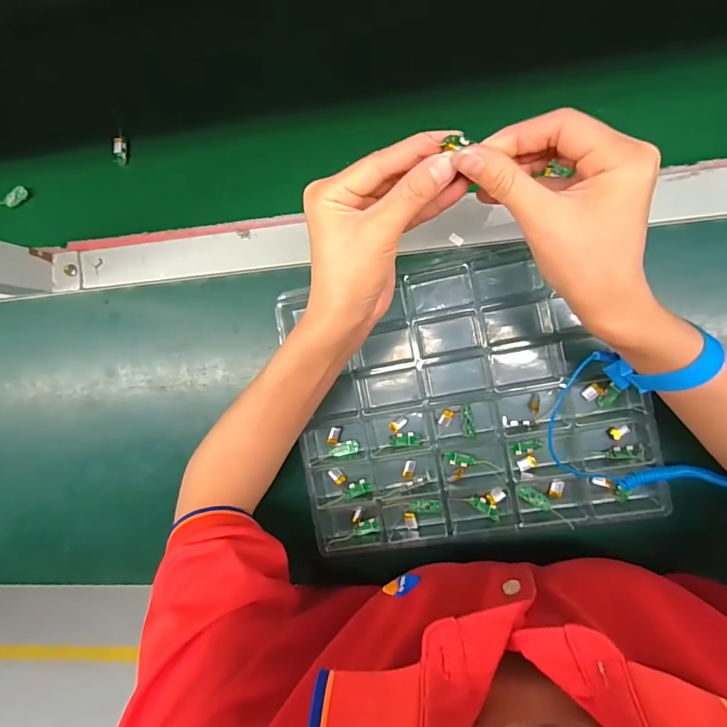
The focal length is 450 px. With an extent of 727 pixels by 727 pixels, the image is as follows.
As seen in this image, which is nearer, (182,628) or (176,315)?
(182,628)

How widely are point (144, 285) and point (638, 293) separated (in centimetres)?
42.4

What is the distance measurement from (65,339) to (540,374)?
0.464 meters

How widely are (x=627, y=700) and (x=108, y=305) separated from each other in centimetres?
49.6

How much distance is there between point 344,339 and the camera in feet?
0.910

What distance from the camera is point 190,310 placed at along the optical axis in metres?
0.441

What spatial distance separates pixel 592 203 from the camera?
21.3 centimetres

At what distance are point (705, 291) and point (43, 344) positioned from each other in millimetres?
621

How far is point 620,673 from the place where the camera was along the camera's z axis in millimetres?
198

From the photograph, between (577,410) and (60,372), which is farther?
(60,372)

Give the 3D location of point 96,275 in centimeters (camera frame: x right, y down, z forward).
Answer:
(-27.1, -9.1, 46.3)

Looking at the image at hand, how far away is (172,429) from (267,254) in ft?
0.647

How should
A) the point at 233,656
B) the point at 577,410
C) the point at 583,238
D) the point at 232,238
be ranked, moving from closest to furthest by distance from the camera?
1. the point at 583,238
2. the point at 233,656
3. the point at 577,410
4. the point at 232,238

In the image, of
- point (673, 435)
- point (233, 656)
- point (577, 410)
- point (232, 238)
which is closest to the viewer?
point (233, 656)

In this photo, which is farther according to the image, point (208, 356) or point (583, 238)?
point (208, 356)

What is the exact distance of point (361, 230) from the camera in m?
0.244

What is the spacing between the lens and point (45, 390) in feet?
1.543

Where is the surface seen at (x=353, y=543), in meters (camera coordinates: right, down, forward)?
(-0.008, 0.164, 0.411)

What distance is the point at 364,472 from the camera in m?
0.412

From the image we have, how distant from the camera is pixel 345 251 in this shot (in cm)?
25.0

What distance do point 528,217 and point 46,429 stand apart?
503 mm

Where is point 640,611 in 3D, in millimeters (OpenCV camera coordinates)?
(160, 143, 255)

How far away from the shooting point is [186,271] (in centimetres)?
44.2
